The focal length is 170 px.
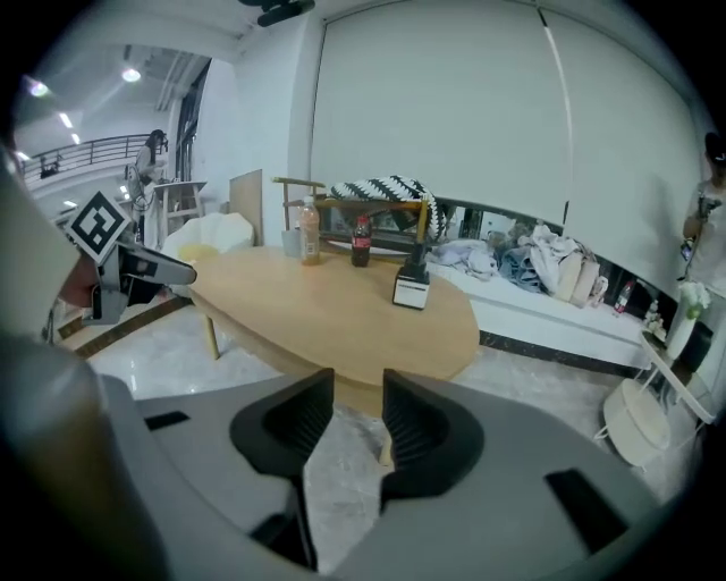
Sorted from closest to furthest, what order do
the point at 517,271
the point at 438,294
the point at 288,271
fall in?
the point at 438,294
the point at 288,271
the point at 517,271

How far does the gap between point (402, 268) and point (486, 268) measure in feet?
2.281

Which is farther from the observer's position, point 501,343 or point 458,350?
point 501,343

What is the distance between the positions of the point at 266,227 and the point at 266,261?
97.2cm

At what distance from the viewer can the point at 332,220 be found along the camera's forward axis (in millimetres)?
1512

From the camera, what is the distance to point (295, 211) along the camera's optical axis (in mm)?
1191

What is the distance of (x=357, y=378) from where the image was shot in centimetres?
19.3

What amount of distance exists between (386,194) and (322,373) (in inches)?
22.80

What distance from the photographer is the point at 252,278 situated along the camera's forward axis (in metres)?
0.444

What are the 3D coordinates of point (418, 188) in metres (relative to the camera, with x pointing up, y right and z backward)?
(0.341, 0.199, -0.538)

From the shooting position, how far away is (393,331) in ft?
0.913

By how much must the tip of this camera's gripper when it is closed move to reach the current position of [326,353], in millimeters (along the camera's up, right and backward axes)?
(-41, -42, -121)

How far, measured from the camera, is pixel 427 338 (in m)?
0.264

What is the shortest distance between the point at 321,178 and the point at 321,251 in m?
0.783

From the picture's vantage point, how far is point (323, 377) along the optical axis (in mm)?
96

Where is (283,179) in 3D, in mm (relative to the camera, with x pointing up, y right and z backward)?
(518, -380, -715)

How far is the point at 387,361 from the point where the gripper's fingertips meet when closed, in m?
0.131

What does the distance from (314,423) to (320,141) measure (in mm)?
1547

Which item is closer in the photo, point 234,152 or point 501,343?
point 501,343

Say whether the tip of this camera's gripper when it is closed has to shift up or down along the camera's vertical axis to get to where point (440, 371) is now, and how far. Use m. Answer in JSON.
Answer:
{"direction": "down", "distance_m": 0.061}

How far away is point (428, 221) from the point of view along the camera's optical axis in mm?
582

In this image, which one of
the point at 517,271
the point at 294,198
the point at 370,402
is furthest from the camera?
the point at 294,198

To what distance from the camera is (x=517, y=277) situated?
0.729 meters

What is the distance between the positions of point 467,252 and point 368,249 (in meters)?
0.656

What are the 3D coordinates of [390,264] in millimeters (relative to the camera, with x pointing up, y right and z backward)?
(78, 109, -623)

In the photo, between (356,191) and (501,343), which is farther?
(501,343)

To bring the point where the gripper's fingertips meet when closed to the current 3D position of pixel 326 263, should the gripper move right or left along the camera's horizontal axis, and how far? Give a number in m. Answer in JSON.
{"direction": "left", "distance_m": 0.116}
